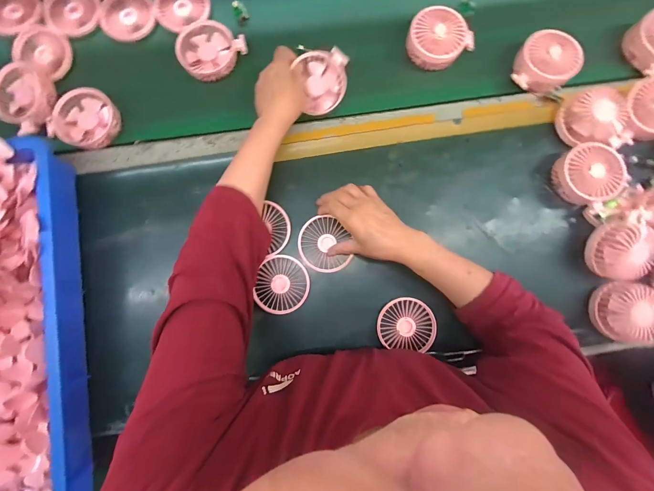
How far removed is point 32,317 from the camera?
15.90 inches

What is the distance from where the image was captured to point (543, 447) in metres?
0.218

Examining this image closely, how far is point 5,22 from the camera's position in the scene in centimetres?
47.7

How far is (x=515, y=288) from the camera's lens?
398 mm

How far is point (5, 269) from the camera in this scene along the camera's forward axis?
0.398 metres

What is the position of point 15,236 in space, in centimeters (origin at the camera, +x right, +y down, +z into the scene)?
(-44.2, -1.3, 42.2)

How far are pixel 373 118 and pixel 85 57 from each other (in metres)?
0.494

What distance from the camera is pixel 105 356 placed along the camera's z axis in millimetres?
458

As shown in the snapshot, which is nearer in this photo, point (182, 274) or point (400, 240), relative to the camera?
point (182, 274)

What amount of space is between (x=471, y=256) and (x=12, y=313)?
666 mm

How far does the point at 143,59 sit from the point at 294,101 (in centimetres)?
30.8

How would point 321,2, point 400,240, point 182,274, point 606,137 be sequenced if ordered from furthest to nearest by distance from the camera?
point 321,2
point 606,137
point 400,240
point 182,274

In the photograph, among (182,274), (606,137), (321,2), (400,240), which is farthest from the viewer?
(321,2)

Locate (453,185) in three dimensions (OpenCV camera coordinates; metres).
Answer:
(0.202, -0.096, 0.475)

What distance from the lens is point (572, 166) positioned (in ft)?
1.453

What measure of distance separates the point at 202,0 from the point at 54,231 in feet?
1.443

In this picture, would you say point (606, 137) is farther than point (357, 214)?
Yes

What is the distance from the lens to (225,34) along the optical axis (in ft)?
1.565

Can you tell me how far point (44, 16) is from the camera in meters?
0.489

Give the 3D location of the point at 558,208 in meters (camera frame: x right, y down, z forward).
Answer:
(0.379, -0.060, 0.486)

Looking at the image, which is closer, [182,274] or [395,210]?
[182,274]

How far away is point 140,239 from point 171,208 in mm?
68

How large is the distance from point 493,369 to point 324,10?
2.311 ft
